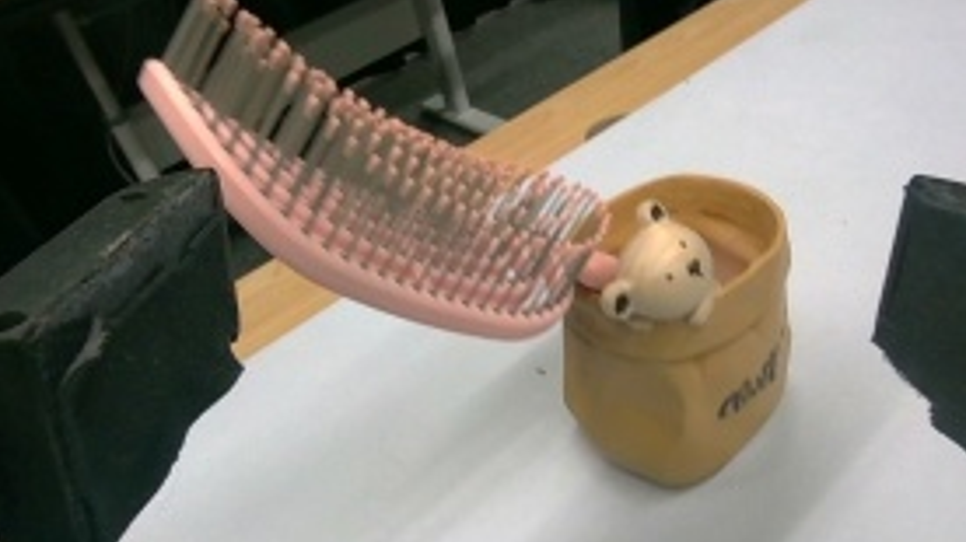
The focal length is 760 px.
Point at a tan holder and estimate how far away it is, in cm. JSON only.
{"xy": [673, 354], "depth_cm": 22.7}
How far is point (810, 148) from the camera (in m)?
0.411
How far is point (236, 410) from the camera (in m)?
0.341
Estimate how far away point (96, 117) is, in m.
1.437
